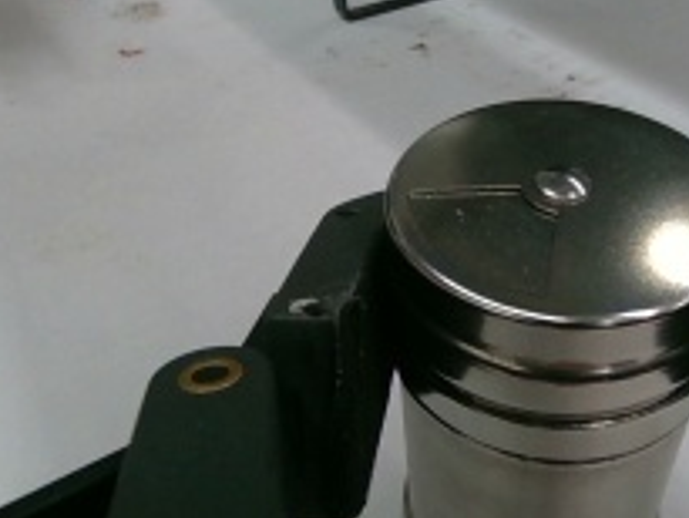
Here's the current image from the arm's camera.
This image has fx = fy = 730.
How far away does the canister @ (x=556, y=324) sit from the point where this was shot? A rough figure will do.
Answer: Approx. 61 mm.
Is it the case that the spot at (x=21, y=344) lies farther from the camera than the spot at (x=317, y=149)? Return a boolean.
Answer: False
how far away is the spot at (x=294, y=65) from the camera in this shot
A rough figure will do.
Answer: Approx. 341 mm.
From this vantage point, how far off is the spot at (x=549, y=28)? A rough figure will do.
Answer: Approx. 352 mm.
